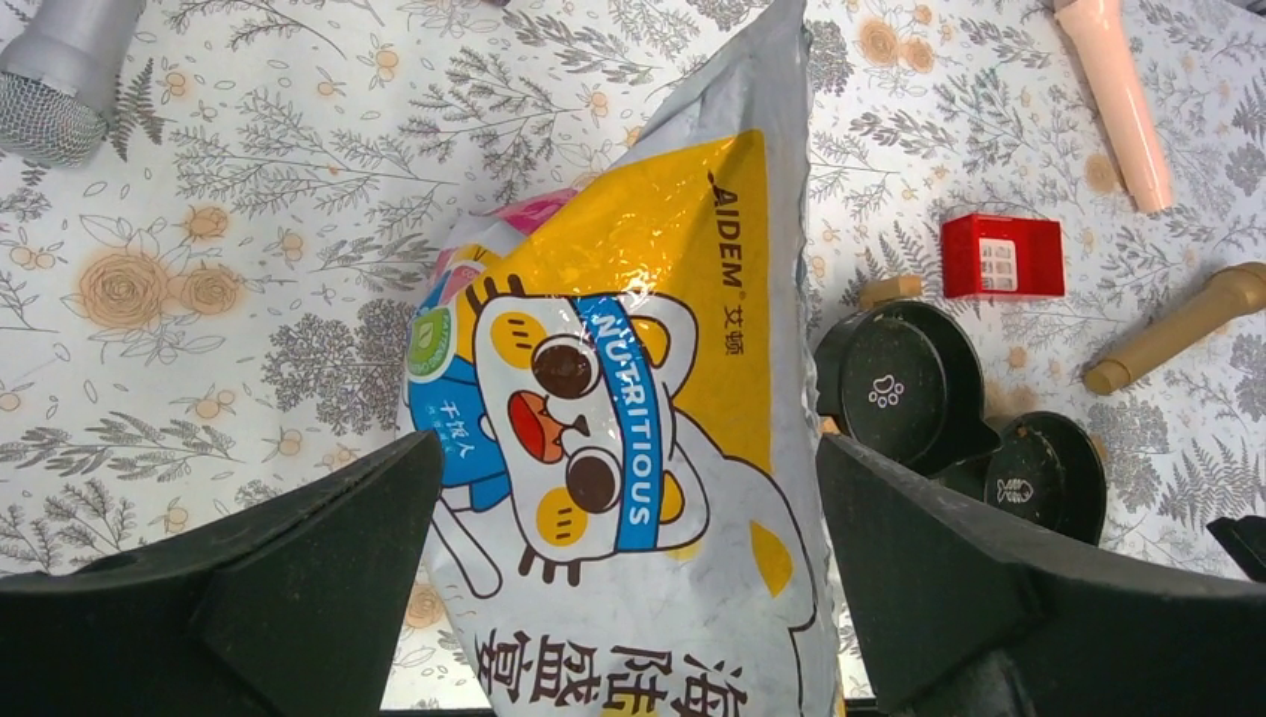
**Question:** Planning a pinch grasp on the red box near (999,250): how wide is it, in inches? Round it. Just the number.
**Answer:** 3

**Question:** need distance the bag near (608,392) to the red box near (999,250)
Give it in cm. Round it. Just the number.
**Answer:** 47

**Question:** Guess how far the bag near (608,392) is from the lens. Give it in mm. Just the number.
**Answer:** 236

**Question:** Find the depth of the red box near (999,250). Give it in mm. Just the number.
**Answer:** 553

